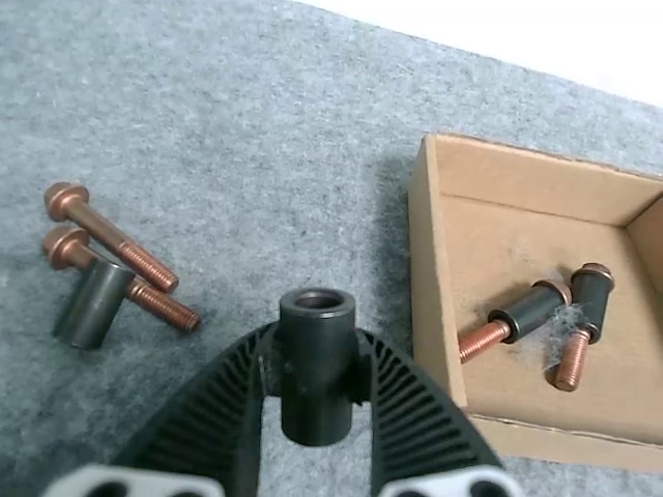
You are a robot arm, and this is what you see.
| the upright dark sleeve at (316, 362) z distance from camera | 4.4 inches. |
| shallower of the point at (614, 238) and the point at (275, 54) | The point at (614, 238). |
| measured depth of the box at (497, 250) | 10.3 inches. |
| the point at (82, 92) depth value | 10.8 inches. |
| estimated depth of the point at (233, 41) | 13.4 inches. |
